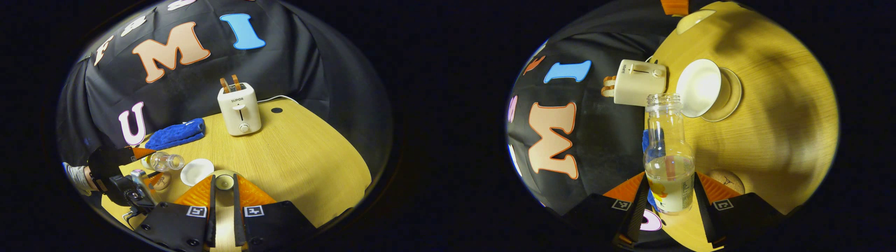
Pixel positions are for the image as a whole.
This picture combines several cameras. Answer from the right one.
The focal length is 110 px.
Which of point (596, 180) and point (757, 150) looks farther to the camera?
point (596, 180)

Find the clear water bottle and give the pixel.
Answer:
(668, 140)

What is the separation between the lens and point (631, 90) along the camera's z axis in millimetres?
289

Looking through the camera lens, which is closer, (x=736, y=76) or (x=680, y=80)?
(x=736, y=76)

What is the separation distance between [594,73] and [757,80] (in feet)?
1.970

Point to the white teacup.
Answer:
(697,87)

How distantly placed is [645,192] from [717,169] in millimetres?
111

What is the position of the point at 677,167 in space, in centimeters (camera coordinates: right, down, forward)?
(0.5, 4.1, 9.6)

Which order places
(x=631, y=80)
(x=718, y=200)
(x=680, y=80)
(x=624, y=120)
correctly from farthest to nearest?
(x=624, y=120)
(x=631, y=80)
(x=680, y=80)
(x=718, y=200)

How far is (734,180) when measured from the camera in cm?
11.8

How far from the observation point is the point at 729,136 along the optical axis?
14.1 centimetres

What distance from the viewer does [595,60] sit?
379 millimetres

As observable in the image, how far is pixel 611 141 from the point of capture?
0.420m

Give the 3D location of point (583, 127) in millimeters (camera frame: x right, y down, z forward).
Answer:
(-364, -1, 356)

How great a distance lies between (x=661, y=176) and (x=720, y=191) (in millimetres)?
59

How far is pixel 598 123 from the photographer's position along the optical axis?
1.311ft

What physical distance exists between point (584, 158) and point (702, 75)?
50.2cm

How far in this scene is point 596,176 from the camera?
35.6 centimetres

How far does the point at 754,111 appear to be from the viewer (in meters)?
0.110

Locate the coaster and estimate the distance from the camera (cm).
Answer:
(727, 180), 12.6 cm
